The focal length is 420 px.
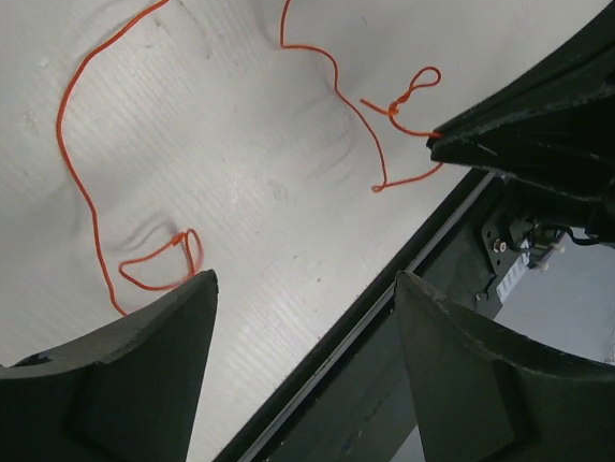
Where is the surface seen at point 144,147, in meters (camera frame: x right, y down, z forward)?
(-0.085, -0.043, 0.220)

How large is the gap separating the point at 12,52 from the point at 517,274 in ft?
1.58

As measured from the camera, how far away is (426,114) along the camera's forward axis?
33.9cm

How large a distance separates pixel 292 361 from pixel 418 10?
0.28m

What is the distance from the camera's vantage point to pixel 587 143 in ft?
0.59

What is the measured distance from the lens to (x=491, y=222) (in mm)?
408

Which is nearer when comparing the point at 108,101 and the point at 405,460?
the point at 108,101

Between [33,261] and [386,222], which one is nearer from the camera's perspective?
[33,261]

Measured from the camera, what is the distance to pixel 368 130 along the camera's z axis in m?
0.31

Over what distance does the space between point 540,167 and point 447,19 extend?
0.19 meters

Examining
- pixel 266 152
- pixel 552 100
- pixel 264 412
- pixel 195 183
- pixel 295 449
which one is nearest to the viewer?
pixel 552 100

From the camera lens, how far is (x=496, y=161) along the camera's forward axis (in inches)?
7.94

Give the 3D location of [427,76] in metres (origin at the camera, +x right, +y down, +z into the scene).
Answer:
(0.095, -0.122, 0.331)

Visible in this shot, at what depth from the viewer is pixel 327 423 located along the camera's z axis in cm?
34.0

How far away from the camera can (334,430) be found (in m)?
0.34

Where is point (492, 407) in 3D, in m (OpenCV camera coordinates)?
(0.031, 0.030, 0.071)

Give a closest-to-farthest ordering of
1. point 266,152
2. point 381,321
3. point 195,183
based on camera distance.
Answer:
point 195,183 < point 266,152 < point 381,321

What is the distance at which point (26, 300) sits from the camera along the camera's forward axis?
20.1cm

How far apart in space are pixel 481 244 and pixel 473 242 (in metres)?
0.01

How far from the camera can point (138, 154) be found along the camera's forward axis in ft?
0.72

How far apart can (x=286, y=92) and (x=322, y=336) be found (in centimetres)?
17.9

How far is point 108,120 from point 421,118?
23.2 centimetres
